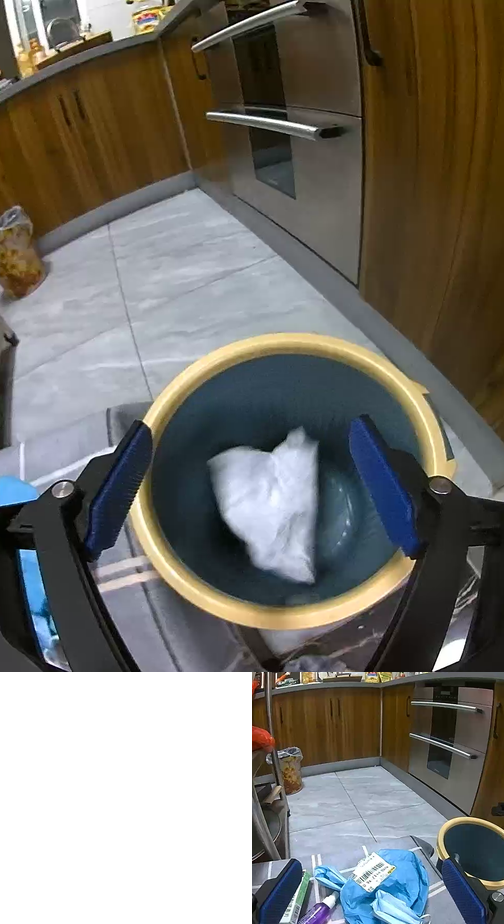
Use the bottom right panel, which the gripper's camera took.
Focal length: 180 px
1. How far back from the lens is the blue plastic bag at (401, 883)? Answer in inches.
It's roughly 11.5 inches from the lens.
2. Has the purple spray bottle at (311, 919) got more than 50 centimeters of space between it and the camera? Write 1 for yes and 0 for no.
0
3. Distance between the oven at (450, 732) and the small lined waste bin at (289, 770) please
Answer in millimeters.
Estimated: 1020 millimeters.
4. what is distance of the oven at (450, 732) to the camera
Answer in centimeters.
The camera is 80.7 centimeters from the oven at (450, 732).
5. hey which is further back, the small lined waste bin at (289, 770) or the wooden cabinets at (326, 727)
The wooden cabinets is deeper.
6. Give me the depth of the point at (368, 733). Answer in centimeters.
Maybe 151.6 centimeters.
